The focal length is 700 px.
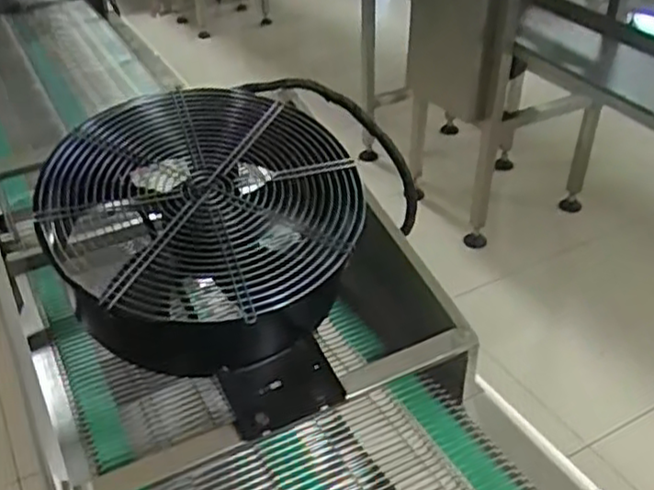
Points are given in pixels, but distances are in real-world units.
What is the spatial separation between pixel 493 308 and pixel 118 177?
1.42 m

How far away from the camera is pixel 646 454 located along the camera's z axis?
177.3cm

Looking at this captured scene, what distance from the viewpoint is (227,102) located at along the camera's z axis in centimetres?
86.8

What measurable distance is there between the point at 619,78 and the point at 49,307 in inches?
71.79

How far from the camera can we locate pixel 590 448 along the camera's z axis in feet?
5.77

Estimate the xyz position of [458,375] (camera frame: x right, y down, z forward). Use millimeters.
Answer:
(152, 151, 814)

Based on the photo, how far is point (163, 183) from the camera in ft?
2.63

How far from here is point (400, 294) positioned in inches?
51.89

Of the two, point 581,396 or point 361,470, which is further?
point 581,396

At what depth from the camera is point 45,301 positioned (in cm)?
107.4

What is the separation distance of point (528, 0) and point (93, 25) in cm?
133.5

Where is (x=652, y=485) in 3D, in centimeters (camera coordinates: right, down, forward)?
(78.3, 58.0, 169.9)

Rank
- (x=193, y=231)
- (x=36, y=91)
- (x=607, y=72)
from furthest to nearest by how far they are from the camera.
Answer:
(x=607, y=72) → (x=36, y=91) → (x=193, y=231)

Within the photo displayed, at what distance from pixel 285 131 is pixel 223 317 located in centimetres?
29.3

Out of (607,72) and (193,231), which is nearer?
(193,231)

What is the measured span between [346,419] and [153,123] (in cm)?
41.3

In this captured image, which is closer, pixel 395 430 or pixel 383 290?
pixel 395 430

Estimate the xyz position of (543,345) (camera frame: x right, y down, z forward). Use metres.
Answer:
(0.605, 0.282, 1.975)

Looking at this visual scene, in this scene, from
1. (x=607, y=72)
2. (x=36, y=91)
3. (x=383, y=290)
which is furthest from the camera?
(x=607, y=72)

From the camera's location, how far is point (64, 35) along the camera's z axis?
1967mm

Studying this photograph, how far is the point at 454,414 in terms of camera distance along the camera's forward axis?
2.659 ft

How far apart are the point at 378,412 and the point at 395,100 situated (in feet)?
7.16

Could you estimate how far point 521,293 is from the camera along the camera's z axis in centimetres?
214.5
